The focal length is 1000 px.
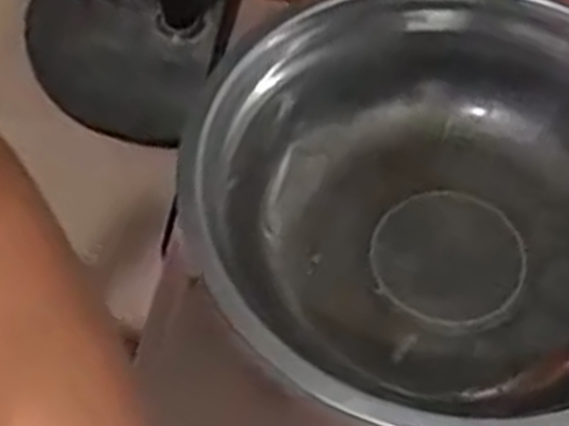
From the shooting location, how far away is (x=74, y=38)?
1.258 metres

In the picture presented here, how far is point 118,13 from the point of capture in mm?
1255

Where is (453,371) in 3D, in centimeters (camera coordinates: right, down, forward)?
(6.6, 6.2, 38.1)

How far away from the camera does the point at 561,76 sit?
41.7 centimetres

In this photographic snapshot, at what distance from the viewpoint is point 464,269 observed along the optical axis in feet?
1.356

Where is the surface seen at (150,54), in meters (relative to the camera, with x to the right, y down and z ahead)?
(-0.155, -0.185, 1.243)

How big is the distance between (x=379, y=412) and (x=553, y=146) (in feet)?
0.542

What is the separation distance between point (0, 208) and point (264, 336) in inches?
3.49

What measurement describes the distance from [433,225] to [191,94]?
82.1 cm

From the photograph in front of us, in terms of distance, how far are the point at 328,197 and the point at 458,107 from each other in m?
0.069

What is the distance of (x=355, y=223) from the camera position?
1.374 feet

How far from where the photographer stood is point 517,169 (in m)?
0.424

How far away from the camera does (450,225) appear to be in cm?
42.2

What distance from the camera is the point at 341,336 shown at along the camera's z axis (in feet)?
1.286

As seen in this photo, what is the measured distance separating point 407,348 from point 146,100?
879mm

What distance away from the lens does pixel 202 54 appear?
1221 millimetres

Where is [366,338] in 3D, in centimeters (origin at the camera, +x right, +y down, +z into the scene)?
(3.3, 5.0, 39.3)
